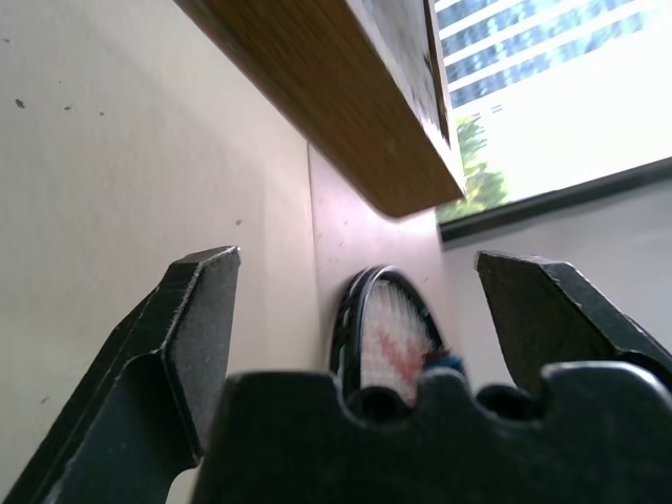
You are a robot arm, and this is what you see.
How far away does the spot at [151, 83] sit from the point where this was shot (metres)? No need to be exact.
Looks like 0.20 metres.
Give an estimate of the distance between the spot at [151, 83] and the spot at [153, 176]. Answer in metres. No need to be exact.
I get 0.05 metres.
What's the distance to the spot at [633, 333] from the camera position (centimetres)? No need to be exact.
I'd say 6 centimetres.
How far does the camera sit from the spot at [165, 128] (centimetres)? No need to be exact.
Looks like 20 centimetres.
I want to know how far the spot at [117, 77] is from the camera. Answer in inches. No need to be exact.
Somewhere near 7 inches.
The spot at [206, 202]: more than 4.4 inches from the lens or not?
Yep
